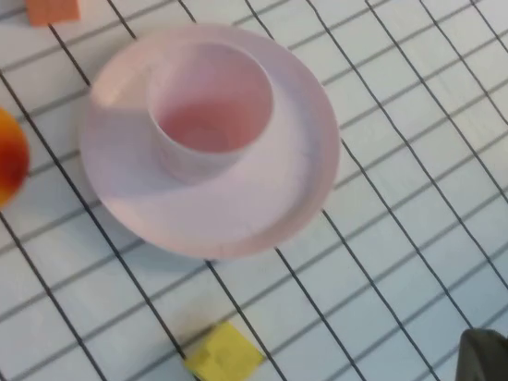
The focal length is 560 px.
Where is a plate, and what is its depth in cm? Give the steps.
Position in the image: (280, 198)
Endpoints: (88, 107), (335, 176)
Size in pixels = sqrt((335 - 88)**2 + (176 - 107)**2) = 256 px
Physical size ~ 18.3 cm
Distance = focal length * physical size / size in pixels = 560 * 18.3 / 256 = 40.0 cm
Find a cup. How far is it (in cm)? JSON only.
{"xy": [210, 111], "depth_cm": 40.5}
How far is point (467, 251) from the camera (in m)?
0.455
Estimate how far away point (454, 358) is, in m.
0.426
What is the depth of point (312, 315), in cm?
40.4
